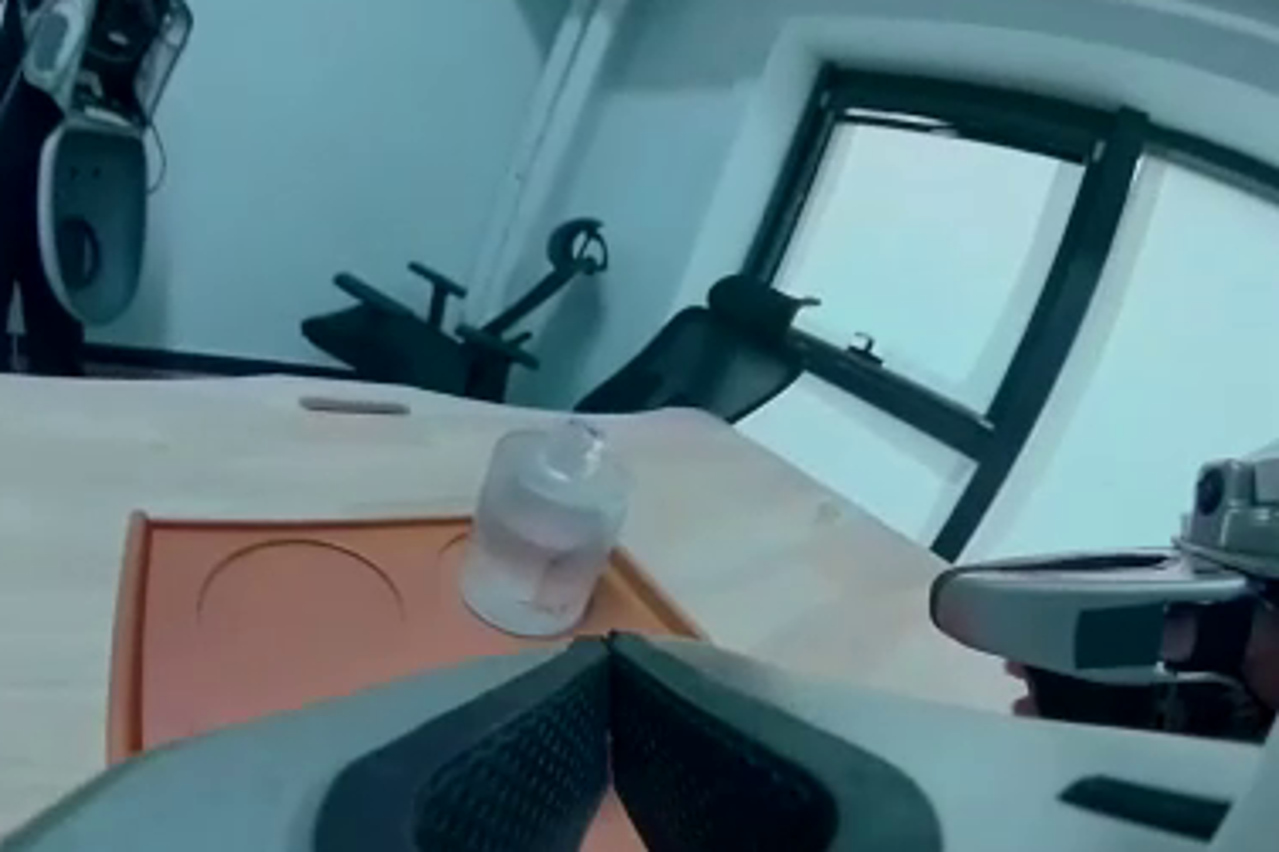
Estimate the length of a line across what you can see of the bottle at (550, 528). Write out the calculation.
Real size ≈ 5.9 cm
Opposite edges: (476, 507), (613, 547)
Size in pixels = √((613 - 476)² + (547 - 507)²) = 143 px
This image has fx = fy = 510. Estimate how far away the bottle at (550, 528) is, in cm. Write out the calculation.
Depth = focal length · real size / size in pixels = 510 · 5.9 / 143 = 21.0 cm
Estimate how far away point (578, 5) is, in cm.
161.1
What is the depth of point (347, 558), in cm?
21.4
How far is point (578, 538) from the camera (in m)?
0.194
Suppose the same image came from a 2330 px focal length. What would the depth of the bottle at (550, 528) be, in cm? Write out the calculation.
Depth = focal length · real size / size in pixels = 2330 · 5.9 / 143 = 96.1 cm
